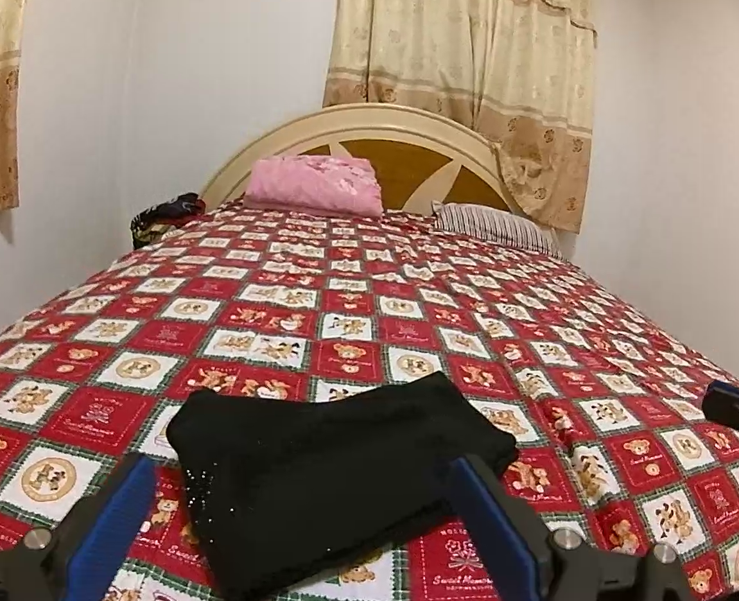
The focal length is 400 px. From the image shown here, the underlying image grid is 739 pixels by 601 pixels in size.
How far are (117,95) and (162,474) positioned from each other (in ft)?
6.930

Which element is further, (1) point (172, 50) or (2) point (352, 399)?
(1) point (172, 50)

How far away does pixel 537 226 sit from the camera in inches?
70.40

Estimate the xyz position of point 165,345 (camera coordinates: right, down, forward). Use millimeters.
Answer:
(-260, 54, 454)

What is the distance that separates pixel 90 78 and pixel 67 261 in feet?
2.941

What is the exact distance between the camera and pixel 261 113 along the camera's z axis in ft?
5.844

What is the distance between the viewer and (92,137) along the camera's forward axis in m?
1.417

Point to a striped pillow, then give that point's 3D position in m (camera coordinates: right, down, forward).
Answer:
[497,225], at (0.577, -0.341, 1.668)

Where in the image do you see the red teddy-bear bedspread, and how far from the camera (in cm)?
(376, 320), 61.4 cm

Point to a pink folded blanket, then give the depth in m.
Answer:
(312,183), 1.515 m

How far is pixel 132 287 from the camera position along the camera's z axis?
61.2 cm

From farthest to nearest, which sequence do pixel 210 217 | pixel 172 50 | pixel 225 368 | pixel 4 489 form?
pixel 172 50 > pixel 210 217 > pixel 225 368 > pixel 4 489

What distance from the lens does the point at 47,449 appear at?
0.793 ft

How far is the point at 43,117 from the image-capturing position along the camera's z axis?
3.381 ft

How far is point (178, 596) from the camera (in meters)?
0.171

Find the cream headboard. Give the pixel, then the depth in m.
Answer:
(376, 127), 1.795 m

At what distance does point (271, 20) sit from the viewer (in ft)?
5.299

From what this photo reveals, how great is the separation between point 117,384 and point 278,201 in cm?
124.1

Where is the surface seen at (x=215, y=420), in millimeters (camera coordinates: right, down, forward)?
(-116, 91, 271)

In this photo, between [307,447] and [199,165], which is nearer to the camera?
[307,447]

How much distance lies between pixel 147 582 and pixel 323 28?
216.3 cm
